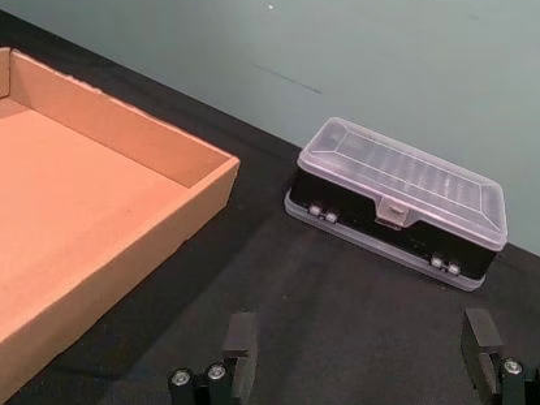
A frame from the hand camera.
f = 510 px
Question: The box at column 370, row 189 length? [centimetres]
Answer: about 15.1cm

